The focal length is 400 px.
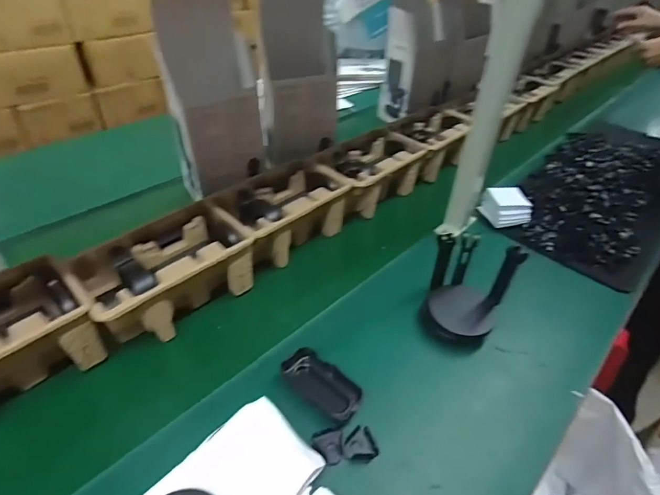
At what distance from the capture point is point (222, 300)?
2.231 feet

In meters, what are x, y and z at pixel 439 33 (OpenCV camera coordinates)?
(0.310, -0.605, 1.134)

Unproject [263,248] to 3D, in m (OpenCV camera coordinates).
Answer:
(-0.118, 0.002, 0.721)

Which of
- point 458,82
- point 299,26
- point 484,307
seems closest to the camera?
point 484,307

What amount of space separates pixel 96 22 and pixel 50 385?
59.41 inches

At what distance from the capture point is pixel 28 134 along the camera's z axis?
1.545 meters

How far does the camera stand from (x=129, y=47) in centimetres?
163.5

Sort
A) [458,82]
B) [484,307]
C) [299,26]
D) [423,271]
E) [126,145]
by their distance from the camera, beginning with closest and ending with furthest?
1. [484,307]
2. [423,271]
3. [299,26]
4. [126,145]
5. [458,82]

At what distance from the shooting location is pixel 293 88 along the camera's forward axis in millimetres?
826

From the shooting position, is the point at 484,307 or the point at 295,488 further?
the point at 484,307

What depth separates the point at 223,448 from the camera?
0.432 m

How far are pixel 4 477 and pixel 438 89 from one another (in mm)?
1244

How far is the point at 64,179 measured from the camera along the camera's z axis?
897 millimetres

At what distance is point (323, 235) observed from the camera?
0.781 metres

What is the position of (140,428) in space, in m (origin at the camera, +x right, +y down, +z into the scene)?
(-0.300, 0.287, 0.648)

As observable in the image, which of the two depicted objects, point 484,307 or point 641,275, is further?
point 641,275

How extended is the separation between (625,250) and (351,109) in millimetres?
865

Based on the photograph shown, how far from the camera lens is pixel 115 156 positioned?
95.4 cm

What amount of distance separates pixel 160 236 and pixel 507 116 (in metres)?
0.953

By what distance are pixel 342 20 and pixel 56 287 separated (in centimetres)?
146.5

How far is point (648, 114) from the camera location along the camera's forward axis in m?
1.275

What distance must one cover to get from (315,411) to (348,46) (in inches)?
59.65

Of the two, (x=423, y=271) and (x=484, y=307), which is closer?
(x=484, y=307)
